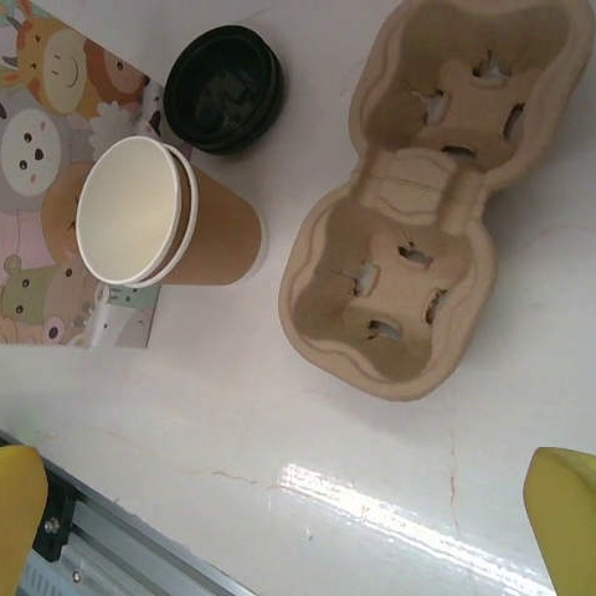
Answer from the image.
- If you slide a card upward over the picture from the bottom, which of the black lid or the cup disappears sooner?
[A] the cup
[B] the black lid
- A
- Is the claim 'the cup is not on the left side of the photo' correct?
[A] no
[B] yes
- A
